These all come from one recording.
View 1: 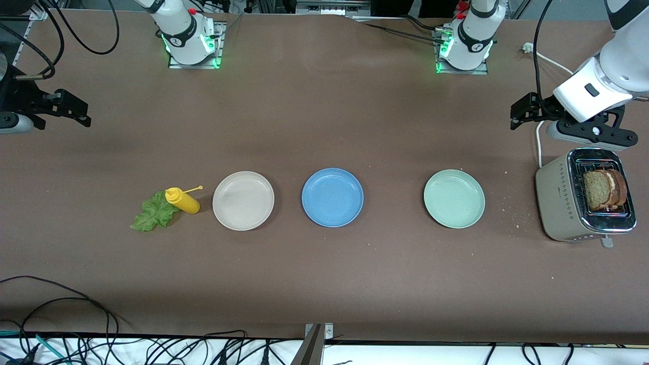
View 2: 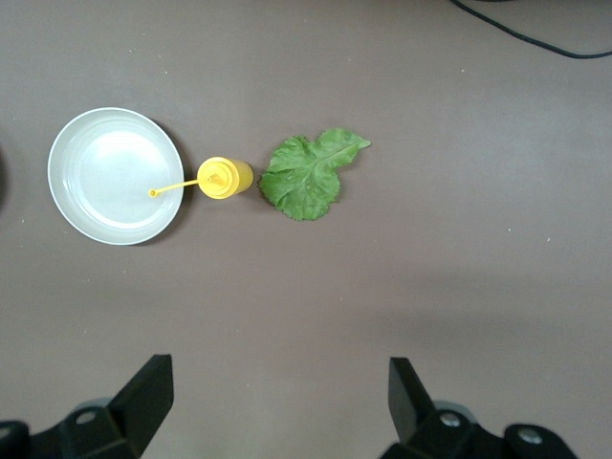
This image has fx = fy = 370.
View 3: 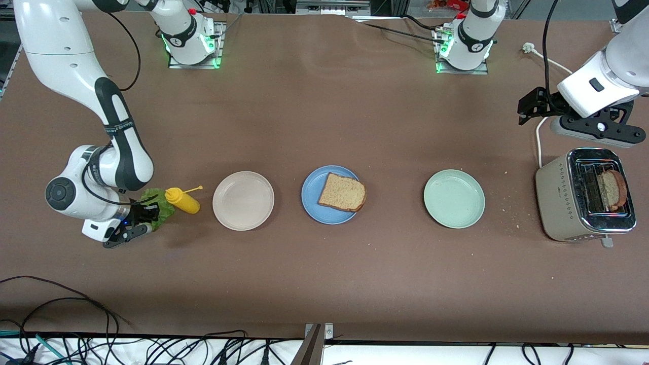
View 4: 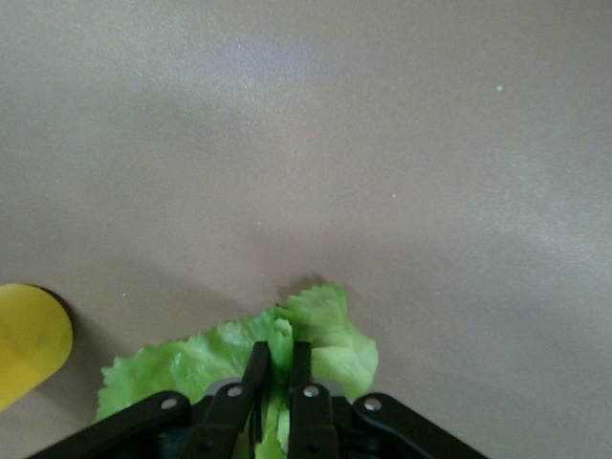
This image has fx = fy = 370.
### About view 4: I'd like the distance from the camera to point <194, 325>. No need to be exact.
Close to 0.17 m.

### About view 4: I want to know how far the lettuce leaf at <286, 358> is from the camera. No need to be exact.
Roughly 0.15 m.

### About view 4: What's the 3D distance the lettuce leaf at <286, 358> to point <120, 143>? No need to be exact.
0.11 m or so.

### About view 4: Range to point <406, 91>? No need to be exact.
The depth is 0.15 m.

